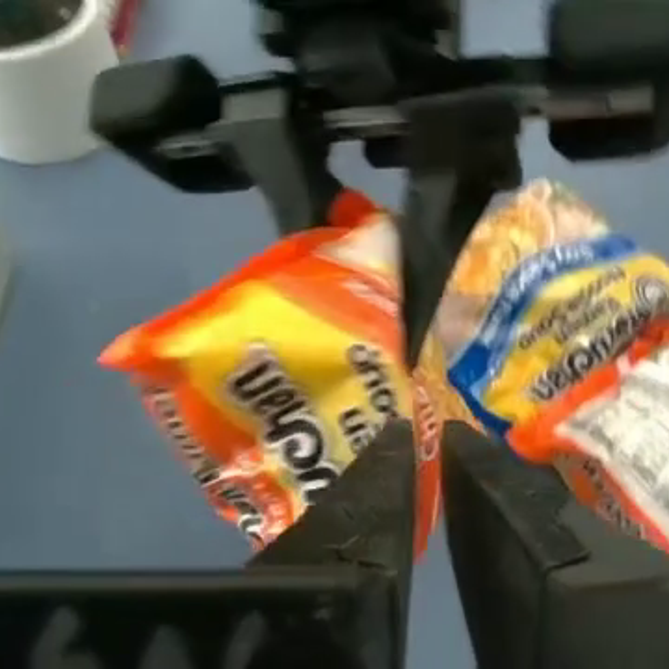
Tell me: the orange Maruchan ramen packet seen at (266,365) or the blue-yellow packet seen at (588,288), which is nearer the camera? The orange Maruchan ramen packet, by the look of it.
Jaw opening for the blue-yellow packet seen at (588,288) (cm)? It measures about 6.4 centimeters.
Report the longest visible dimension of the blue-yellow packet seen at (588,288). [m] About 0.122 meters, I think.
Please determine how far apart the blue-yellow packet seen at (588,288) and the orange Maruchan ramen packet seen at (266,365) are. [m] Roughly 0.208 meters in a straight line.
